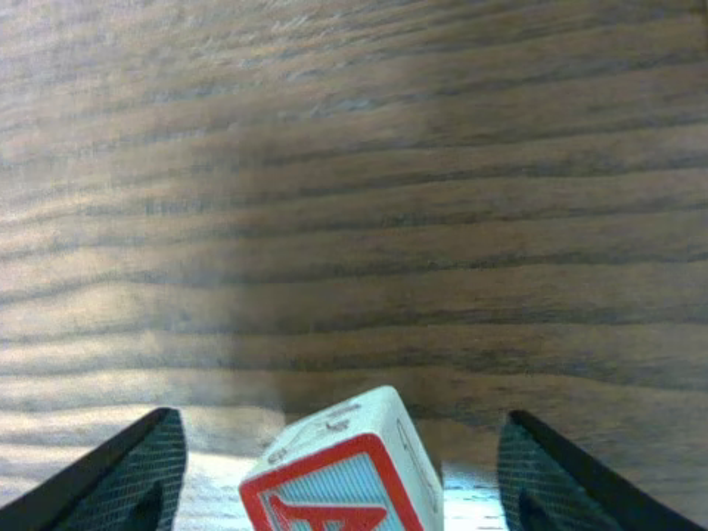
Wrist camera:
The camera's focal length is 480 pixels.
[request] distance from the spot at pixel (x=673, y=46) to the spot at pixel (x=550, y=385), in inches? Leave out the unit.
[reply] 3.0
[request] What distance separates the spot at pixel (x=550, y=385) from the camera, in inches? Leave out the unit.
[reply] 4.3
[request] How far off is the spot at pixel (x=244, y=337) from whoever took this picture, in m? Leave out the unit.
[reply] 0.120
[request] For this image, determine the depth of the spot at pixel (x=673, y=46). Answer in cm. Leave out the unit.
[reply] 10.3
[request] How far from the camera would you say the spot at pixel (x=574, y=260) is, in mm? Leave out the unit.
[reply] 107
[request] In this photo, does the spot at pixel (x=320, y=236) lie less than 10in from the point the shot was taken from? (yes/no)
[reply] yes
